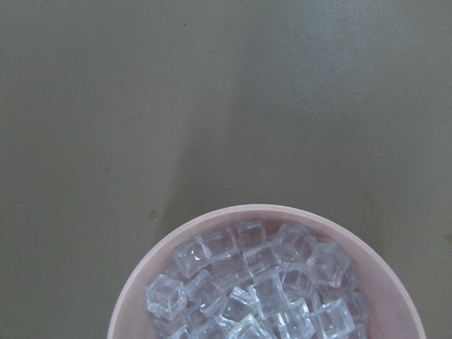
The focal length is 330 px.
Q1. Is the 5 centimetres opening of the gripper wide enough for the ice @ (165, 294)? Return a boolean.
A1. true

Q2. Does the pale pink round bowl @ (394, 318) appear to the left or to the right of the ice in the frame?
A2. right

